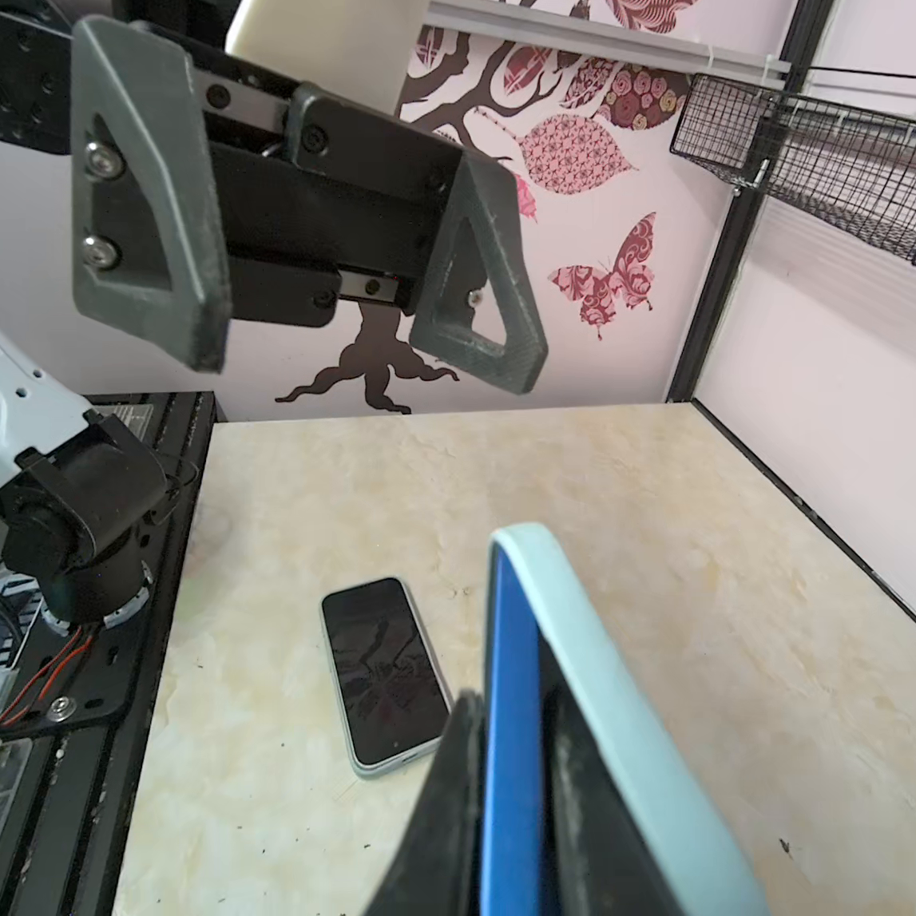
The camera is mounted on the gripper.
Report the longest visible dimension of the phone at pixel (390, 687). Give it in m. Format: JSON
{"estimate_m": 0.147}
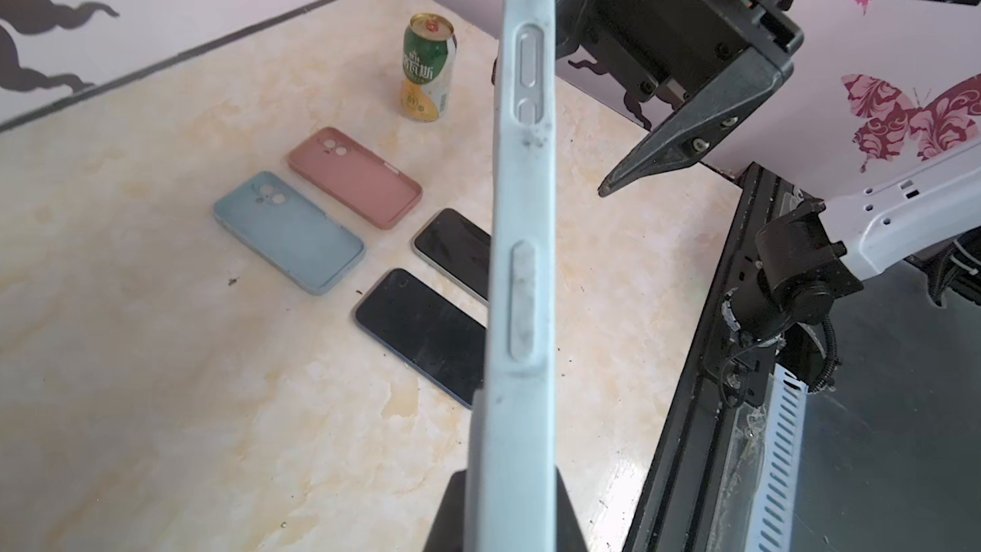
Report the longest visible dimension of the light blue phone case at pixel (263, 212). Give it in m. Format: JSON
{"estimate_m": 0.151}
